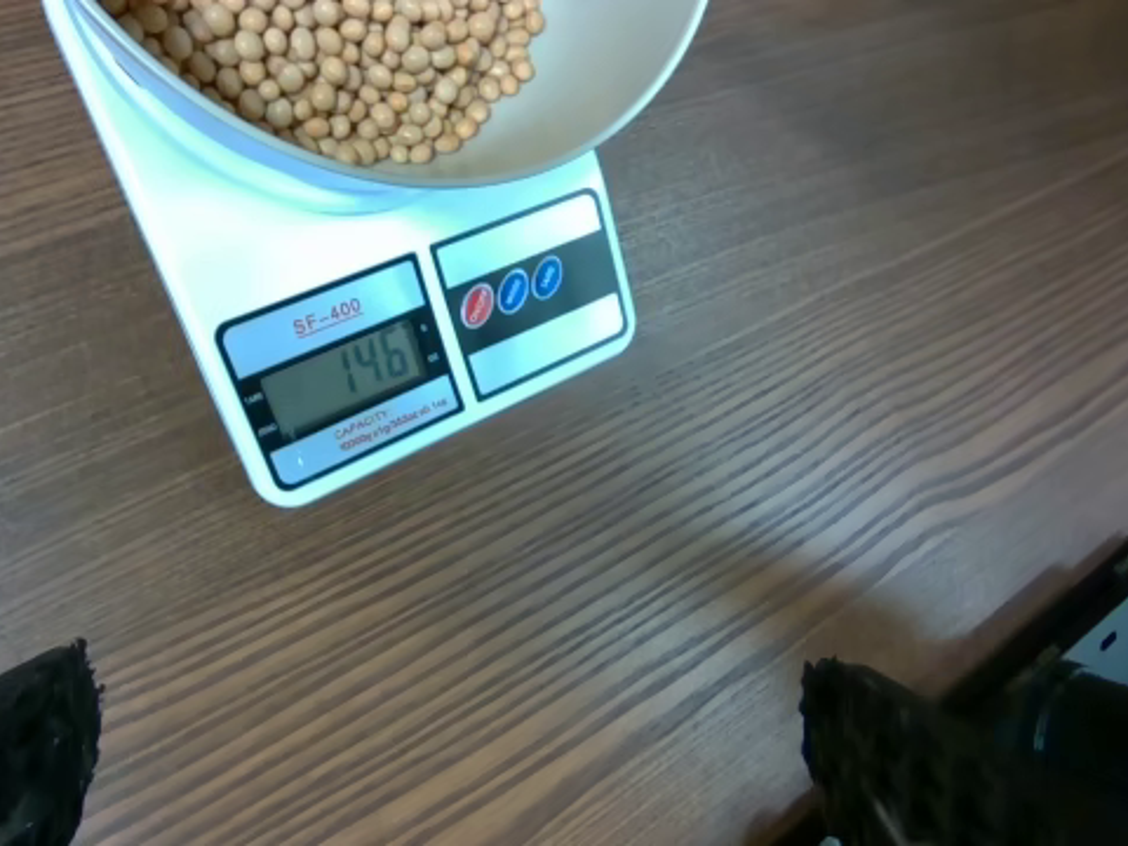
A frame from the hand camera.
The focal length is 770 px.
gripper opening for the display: 2.1 cm.
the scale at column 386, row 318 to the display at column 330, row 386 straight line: 2.8 cm.
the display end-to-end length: 4.9 cm.
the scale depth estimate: 24.3 cm.
